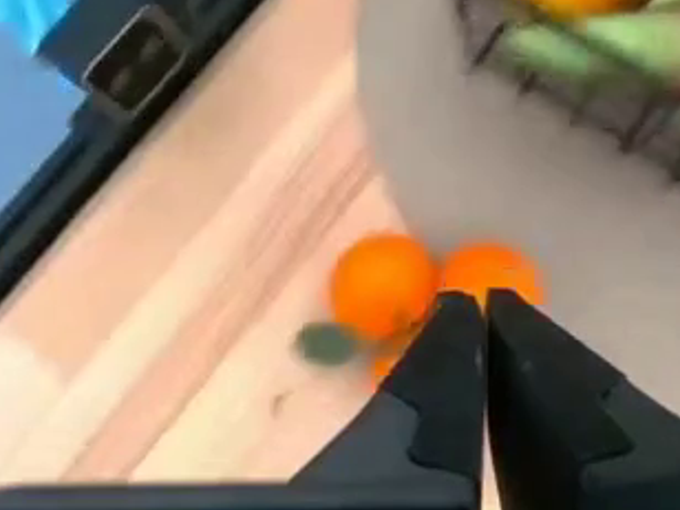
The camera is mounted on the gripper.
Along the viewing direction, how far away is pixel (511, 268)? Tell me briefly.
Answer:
The distance from the camera to pixel (511, 268) is 274 mm.
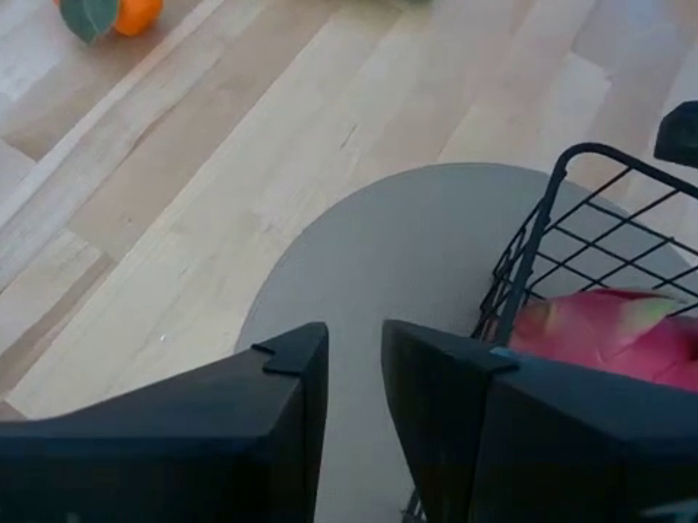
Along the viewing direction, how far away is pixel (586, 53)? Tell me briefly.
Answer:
The distance from the camera to pixel (586, 53) is 438 mm.
